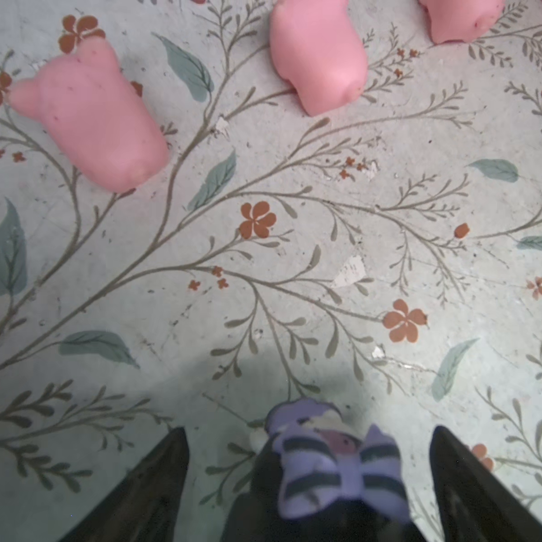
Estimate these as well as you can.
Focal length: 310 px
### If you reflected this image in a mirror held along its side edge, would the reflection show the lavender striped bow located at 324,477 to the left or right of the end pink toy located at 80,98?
left

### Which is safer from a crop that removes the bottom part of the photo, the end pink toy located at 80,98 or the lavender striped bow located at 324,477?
the end pink toy

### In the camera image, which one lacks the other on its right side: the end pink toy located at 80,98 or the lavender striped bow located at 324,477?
the lavender striped bow

